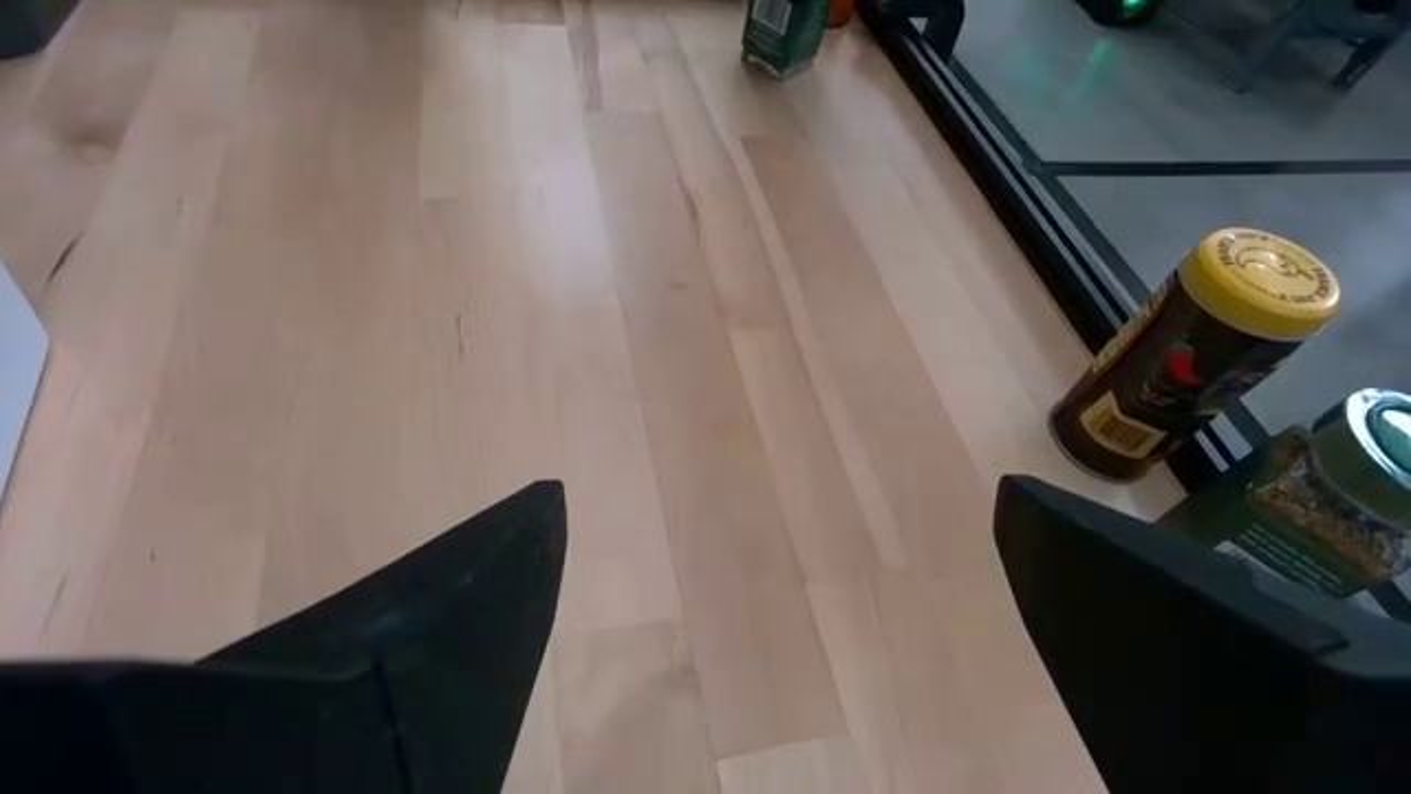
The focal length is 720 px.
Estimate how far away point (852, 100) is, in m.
0.498
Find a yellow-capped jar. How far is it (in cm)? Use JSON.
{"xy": [1246, 298], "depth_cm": 24.9}
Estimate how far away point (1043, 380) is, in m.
0.358
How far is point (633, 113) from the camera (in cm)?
44.6
